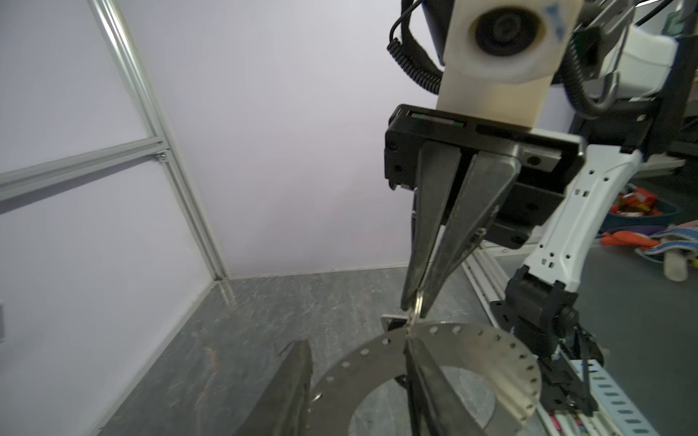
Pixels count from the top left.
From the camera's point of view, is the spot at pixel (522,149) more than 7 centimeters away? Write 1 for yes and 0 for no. 1
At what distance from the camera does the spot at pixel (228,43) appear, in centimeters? 55 centimeters.
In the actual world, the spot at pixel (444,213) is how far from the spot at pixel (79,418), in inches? 27 inches.
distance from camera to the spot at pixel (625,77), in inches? 11 inches.
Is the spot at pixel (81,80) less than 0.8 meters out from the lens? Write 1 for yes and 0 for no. 1
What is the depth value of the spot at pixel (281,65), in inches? 22 inches.
